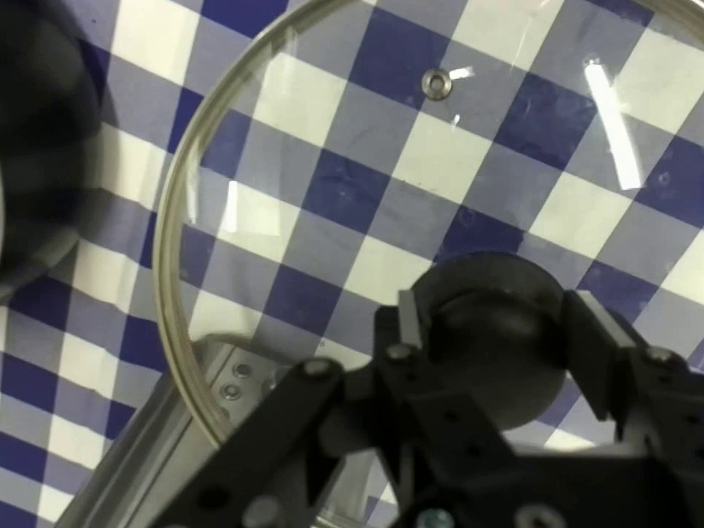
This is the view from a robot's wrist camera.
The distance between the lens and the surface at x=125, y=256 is 0.370 m.
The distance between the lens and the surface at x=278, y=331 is 0.371 m.
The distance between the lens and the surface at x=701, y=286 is 0.309 m.
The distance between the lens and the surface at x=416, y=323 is 0.142 m.
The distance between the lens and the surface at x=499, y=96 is 0.288 m.
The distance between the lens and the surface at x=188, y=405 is 0.234 m.
